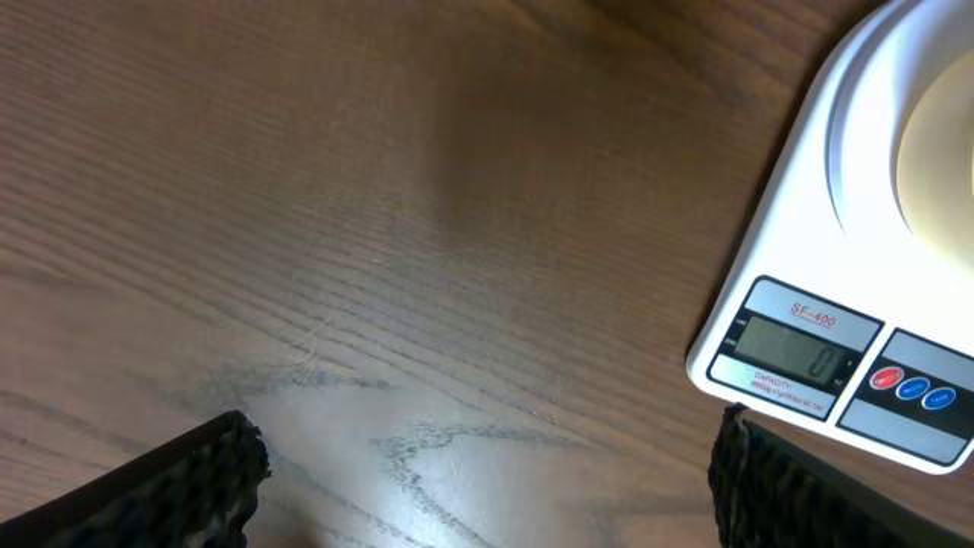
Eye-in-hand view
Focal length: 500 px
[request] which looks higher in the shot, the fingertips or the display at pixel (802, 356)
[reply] The display at pixel (802, 356)
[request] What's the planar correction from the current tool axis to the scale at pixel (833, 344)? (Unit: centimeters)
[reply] Right by 16.1 cm, down by 5.8 cm
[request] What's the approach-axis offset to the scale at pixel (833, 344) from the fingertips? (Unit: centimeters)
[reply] 12.1 cm
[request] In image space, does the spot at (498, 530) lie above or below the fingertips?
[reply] Below
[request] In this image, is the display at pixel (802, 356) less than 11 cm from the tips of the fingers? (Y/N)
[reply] N
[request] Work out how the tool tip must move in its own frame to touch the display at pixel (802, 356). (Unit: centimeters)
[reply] Right by 14.7 cm, down by 6.4 cm, forward by 12.0 cm
